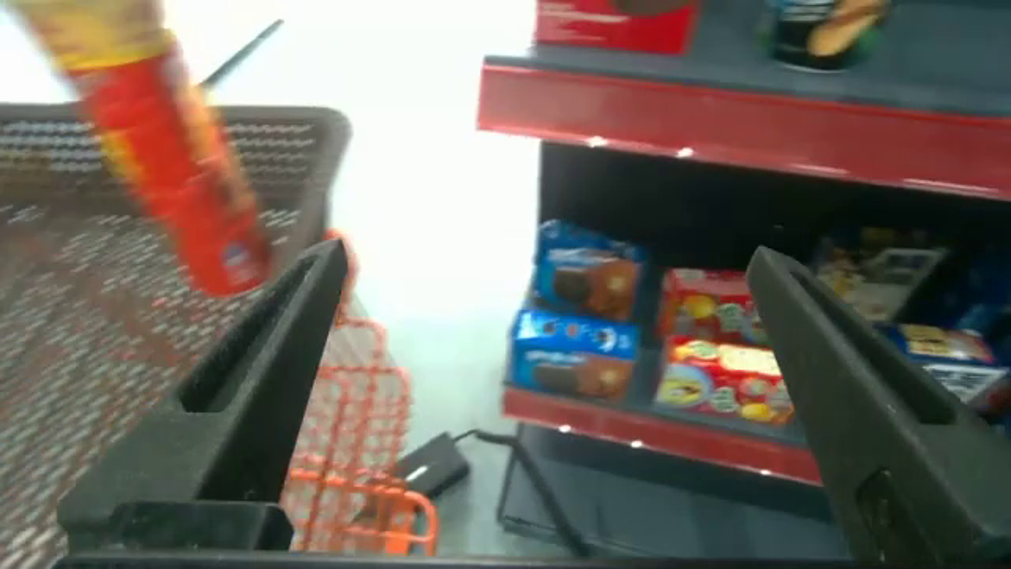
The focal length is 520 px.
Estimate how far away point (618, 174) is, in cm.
65.5
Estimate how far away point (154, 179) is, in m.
0.274
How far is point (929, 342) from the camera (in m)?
0.484
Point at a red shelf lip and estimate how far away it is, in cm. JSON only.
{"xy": [861, 143], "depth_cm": 29.3}
